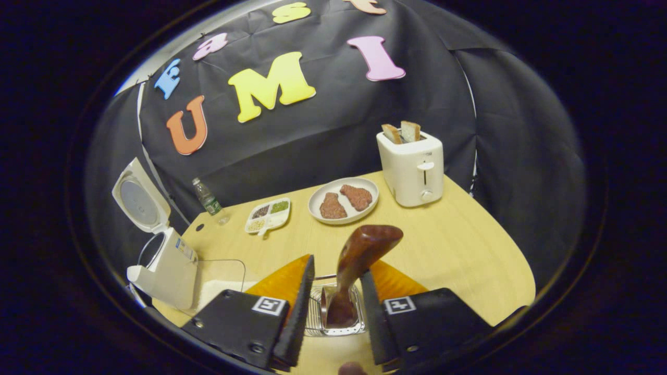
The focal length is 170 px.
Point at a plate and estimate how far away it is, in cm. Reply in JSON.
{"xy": [355, 181], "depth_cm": 50.8}
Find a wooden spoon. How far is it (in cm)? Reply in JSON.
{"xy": [373, 240], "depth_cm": 8.3}
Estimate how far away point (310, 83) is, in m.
0.520
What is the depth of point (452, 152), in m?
0.632
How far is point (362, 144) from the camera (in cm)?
63.1
